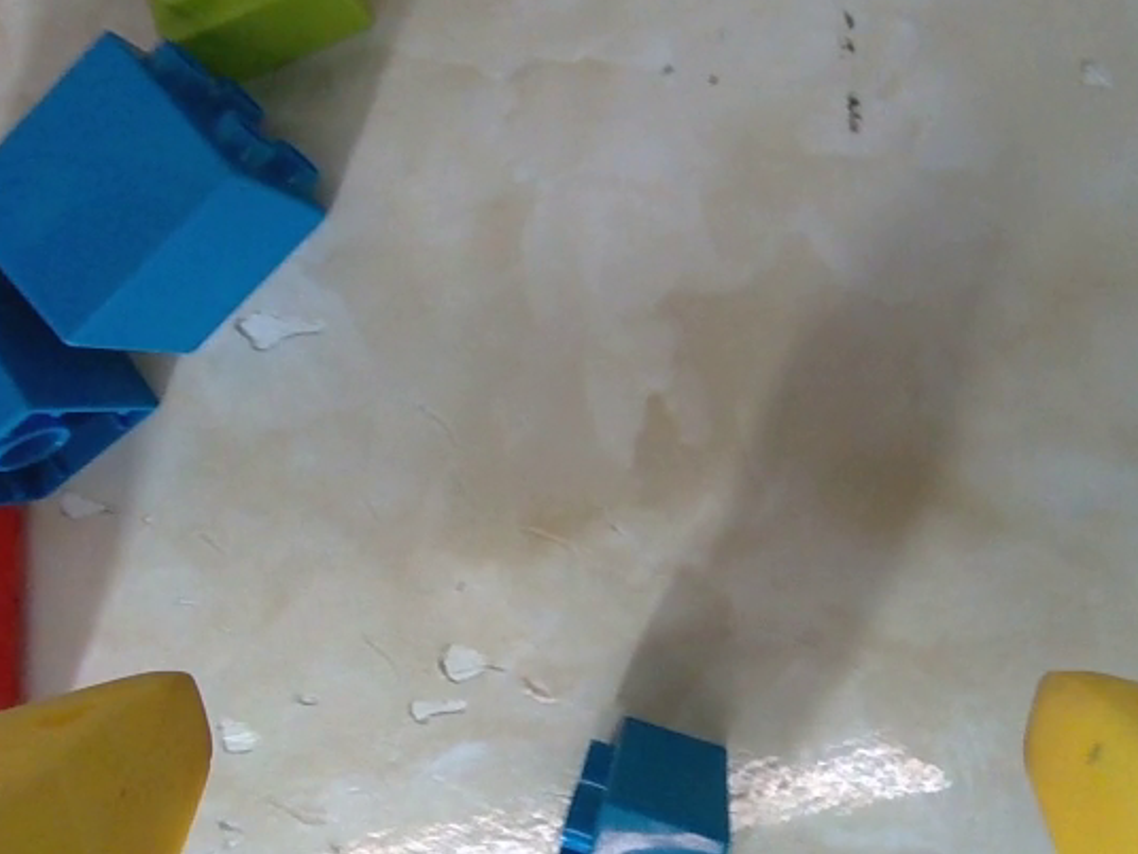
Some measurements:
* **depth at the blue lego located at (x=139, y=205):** 0.126 m
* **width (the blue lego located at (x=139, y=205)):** 0.050 m
